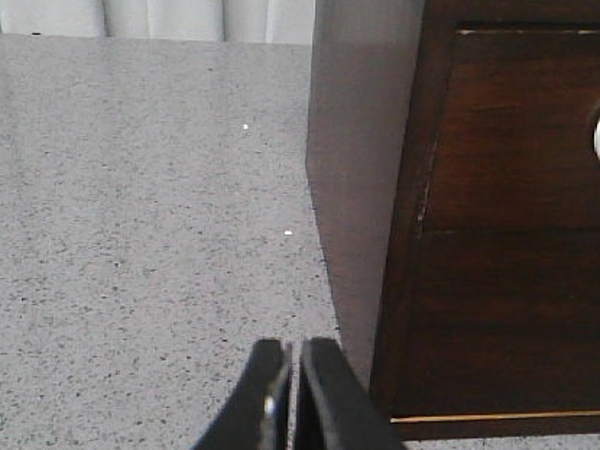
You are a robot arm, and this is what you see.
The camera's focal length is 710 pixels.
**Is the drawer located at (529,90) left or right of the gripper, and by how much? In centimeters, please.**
right 8.1 centimeters

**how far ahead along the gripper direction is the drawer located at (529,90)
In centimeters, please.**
~13.9 centimeters

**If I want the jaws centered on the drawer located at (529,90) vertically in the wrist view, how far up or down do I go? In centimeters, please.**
up 1.8 centimeters

